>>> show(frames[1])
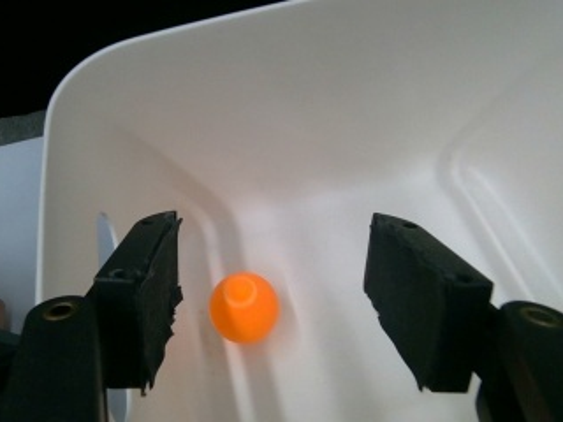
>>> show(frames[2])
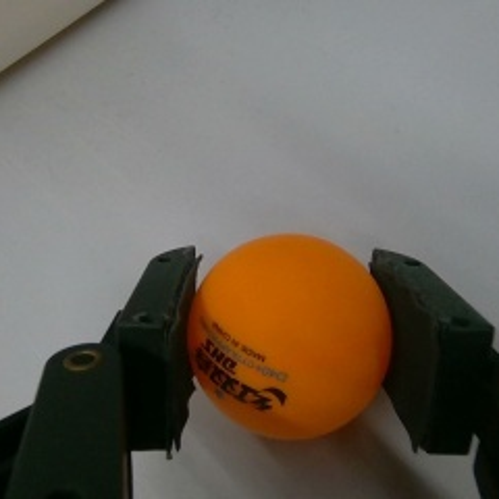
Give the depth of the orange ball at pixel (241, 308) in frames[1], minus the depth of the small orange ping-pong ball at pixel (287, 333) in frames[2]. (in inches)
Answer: 6.1 inches
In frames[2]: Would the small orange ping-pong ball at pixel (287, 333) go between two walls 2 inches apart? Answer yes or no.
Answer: yes
